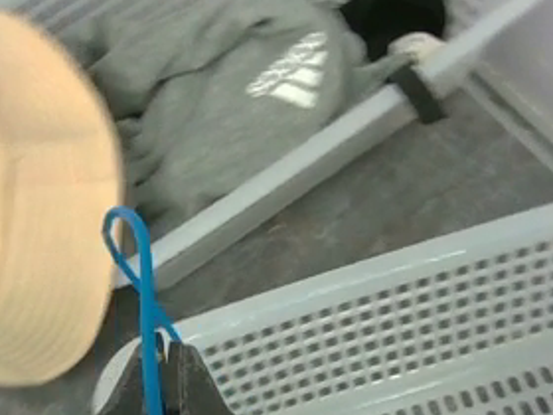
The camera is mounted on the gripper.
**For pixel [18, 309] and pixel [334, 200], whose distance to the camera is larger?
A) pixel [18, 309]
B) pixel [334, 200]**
B

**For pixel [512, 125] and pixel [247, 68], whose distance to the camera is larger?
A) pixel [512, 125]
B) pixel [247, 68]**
A

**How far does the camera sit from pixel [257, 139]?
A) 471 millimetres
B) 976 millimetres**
A

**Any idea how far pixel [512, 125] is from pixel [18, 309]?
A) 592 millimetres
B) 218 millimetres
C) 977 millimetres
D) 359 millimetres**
D

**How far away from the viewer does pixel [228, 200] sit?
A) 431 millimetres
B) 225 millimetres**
A

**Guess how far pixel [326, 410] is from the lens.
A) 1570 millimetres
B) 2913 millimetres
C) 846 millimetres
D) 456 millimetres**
D

